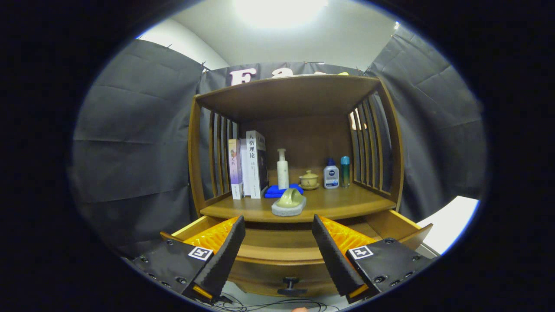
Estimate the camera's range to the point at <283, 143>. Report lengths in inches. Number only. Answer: 25.6
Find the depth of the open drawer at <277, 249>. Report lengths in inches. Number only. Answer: 11.8
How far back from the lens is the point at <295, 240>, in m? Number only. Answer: 0.341
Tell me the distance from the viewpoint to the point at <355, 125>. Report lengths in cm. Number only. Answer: 52.8
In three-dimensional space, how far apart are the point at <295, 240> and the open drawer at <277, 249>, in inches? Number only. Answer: 2.5
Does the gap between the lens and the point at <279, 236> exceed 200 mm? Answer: yes
